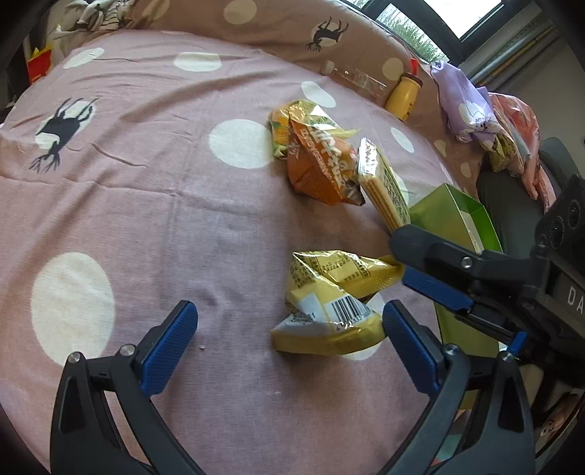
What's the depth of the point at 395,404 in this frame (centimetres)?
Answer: Approximately 13.5 cm
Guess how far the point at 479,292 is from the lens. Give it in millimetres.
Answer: Approximately 63 mm
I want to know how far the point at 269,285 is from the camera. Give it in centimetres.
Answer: Approximately 14.5 cm
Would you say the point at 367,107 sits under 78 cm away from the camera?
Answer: Yes
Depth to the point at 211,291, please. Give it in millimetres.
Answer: Approximately 126 mm
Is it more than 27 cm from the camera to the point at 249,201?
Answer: No
